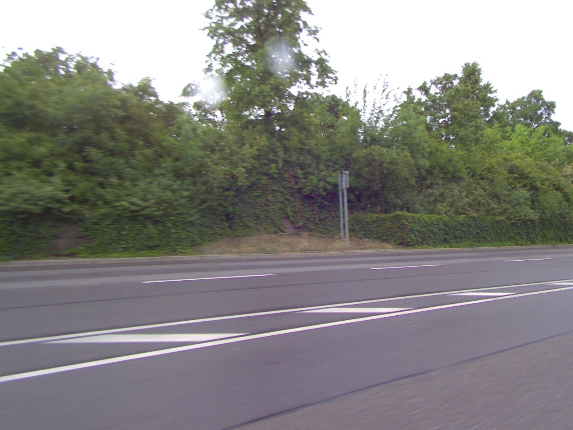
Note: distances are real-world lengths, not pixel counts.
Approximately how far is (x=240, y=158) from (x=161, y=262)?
621cm

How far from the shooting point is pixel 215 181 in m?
13.2

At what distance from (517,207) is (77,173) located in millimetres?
20432

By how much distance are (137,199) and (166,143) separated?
9.90ft

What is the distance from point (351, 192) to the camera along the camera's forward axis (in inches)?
665

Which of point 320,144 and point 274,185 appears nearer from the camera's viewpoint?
point 274,185

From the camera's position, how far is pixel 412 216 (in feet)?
52.0

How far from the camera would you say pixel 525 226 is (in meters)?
18.9

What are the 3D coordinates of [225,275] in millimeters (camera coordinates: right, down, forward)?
(-1417, 1363, 8349)

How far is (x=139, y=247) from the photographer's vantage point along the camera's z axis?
11250mm

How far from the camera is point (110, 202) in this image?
11223 mm

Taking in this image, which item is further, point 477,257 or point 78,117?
point 477,257

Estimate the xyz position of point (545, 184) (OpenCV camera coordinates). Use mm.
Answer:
(16142, -1849, 20991)

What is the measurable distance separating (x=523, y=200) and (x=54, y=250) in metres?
22.9

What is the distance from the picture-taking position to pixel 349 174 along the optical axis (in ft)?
56.0

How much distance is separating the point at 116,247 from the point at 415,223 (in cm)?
1200

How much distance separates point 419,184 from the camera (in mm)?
18075

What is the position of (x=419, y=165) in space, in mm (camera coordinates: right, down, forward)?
(6601, -2357, 17085)

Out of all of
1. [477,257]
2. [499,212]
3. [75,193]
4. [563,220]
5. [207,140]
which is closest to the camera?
[75,193]

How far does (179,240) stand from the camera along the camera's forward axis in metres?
11.9

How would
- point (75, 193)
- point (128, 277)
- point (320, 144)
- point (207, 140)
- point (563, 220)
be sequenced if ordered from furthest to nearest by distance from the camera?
point (563, 220) > point (320, 144) > point (207, 140) > point (75, 193) > point (128, 277)

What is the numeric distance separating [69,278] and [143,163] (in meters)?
5.30

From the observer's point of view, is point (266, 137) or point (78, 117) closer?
point (78, 117)
